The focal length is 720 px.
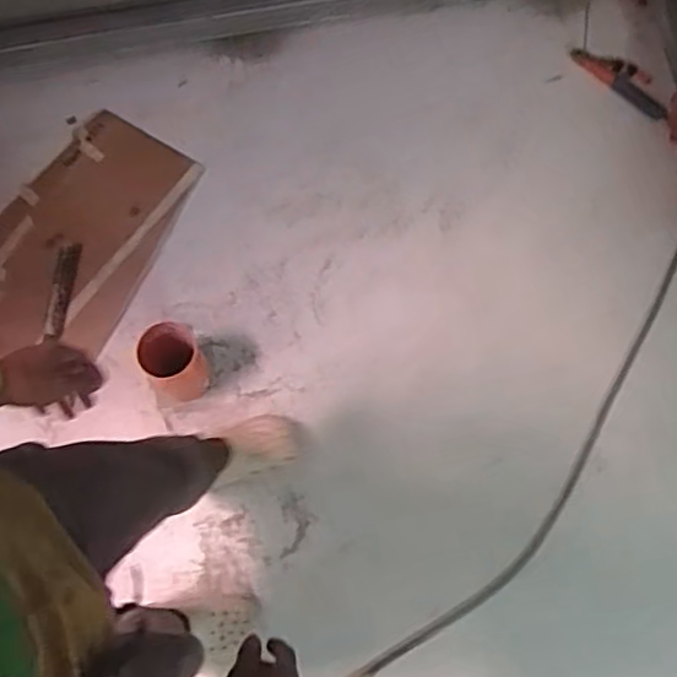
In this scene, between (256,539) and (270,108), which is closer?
(256,539)

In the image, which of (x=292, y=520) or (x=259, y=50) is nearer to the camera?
(x=292, y=520)

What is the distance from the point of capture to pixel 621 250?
1.535 metres

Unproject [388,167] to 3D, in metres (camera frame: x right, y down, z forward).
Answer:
(0.110, -0.380, 1.597)

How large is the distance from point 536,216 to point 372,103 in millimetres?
448

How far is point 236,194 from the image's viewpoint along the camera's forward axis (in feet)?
5.146

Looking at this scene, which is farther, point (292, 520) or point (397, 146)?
point (397, 146)

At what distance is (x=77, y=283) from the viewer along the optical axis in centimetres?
153.4

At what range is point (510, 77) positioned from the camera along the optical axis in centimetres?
163.9

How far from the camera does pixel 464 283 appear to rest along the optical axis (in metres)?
1.519

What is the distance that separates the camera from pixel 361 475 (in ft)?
4.683

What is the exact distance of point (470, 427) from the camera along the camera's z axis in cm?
141.8

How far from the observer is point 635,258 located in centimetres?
153.1

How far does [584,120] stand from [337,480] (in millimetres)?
957

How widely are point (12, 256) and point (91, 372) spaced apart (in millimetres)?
935

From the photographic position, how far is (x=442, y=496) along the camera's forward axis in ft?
4.615

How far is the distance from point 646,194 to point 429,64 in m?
0.562

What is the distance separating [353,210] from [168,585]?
2.795 feet

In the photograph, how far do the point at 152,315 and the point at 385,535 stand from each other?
0.656 meters

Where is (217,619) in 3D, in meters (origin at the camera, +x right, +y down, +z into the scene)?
(-0.225, 0.523, 1.339)

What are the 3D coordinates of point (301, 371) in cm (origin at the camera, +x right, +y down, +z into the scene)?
(-7.8, 6.7, 148.8)
